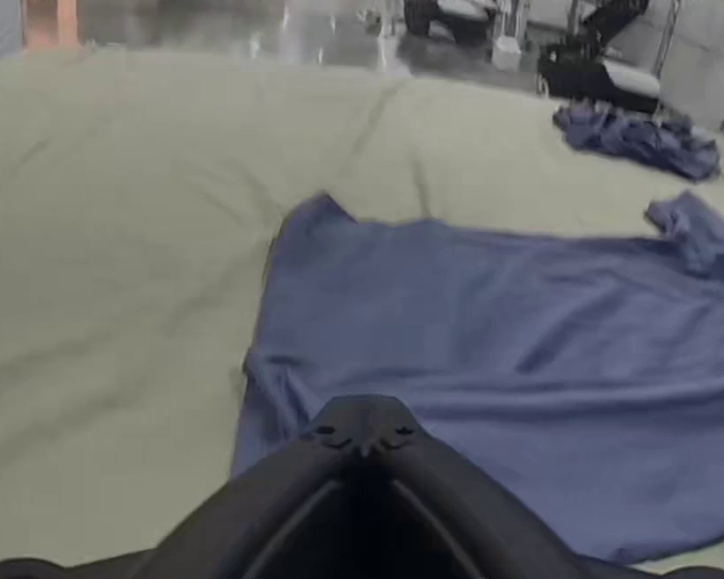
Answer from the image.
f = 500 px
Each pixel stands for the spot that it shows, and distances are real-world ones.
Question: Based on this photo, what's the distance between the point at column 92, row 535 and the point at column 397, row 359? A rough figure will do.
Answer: 0.22 m

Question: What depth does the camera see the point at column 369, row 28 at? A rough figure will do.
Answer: 3.82 m

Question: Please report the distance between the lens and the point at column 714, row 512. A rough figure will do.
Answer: 0.25 m

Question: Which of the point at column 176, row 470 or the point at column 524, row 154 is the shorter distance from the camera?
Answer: The point at column 176, row 470

